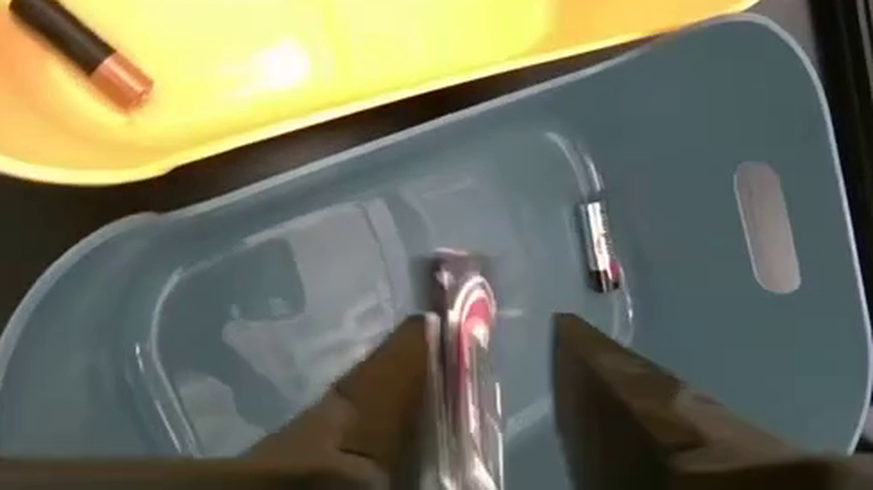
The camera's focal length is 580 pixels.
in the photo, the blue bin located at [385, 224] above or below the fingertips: Above
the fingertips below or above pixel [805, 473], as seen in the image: Above
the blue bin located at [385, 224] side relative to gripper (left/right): Left
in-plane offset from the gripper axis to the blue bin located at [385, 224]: 3.0 centimetres to the left, 2.7 centimetres down
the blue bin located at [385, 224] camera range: 25.6 centimetres
